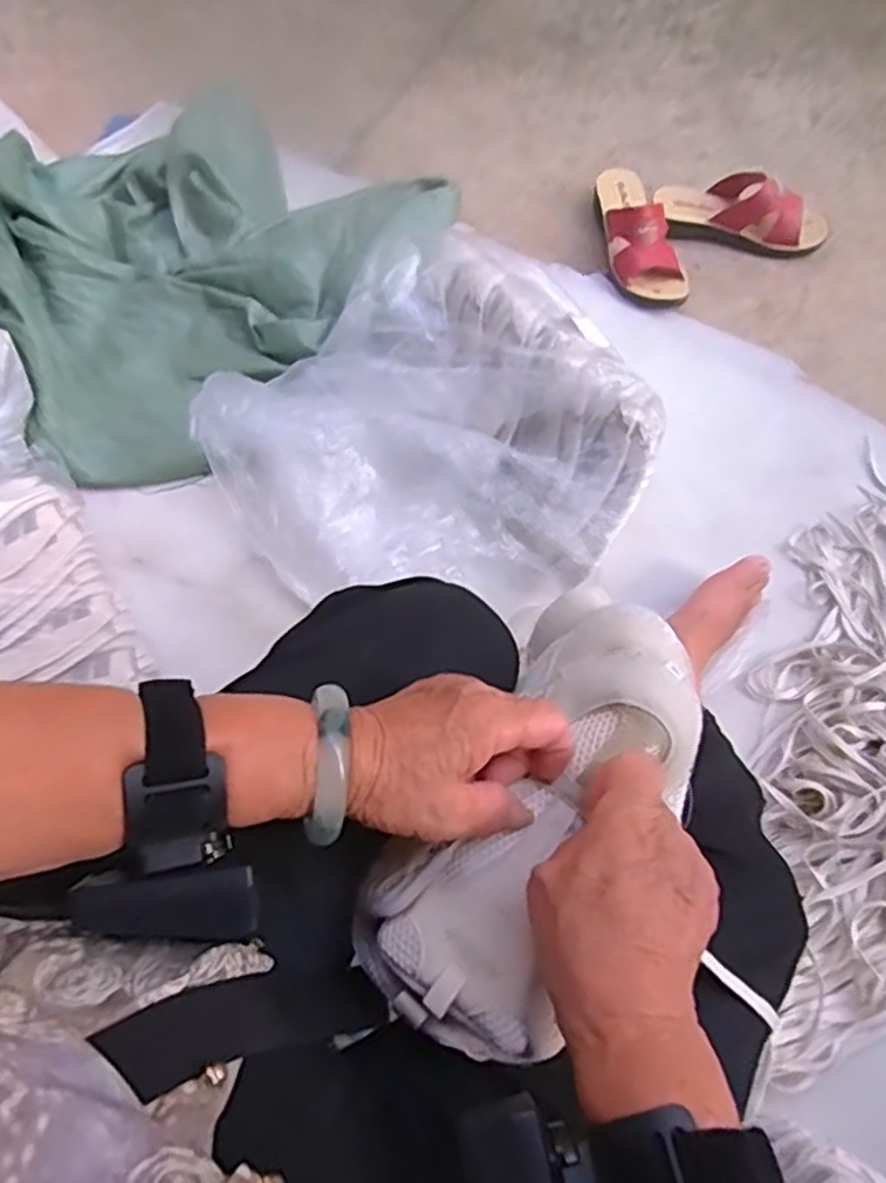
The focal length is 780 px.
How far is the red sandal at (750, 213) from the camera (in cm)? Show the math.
Endpoints: (654, 192), (827, 234)
True size: about 23.8 cm
Apparent size = sqrt((827 - 654)^2 + (234 - 192)^2) = 178 px
Distance = focal length * true size / apparent size = 780 * 23.8 / 178 = 104.3 cm
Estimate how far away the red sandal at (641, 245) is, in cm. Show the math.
Endpoints: (611, 169), (659, 307)
True size: about 19.2 cm
Apparent size = sqrt((659 - 611)^2 + (307 - 169)^2) = 146 px
Distance = focal length * true size / apparent size = 780 * 19.2 / 146 = 102.6 cm
